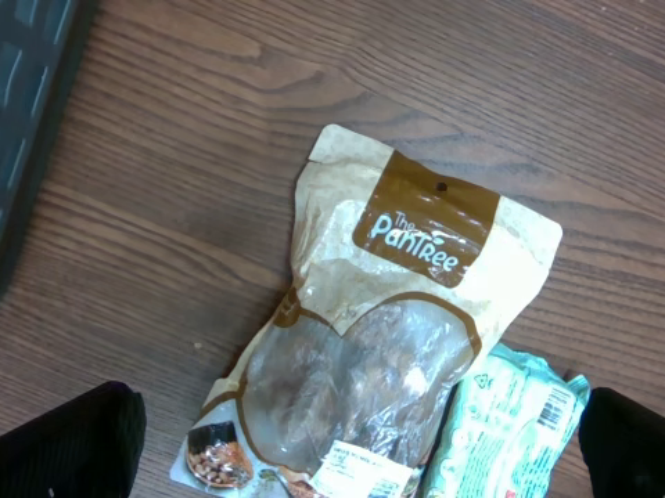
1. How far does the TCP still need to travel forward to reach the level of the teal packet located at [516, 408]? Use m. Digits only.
0.13
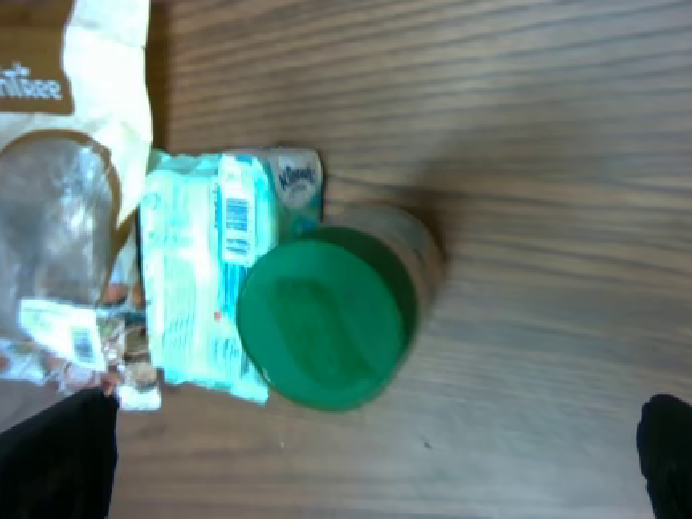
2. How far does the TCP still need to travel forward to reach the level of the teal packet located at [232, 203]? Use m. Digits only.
0.14
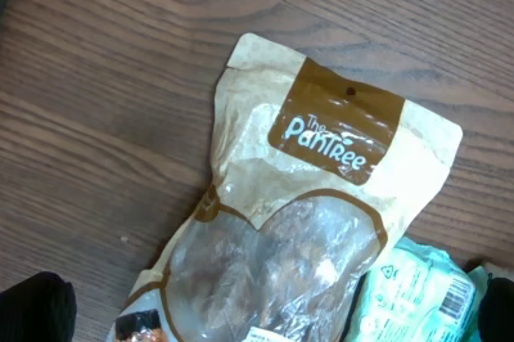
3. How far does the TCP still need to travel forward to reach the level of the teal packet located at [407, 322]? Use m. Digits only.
0.12
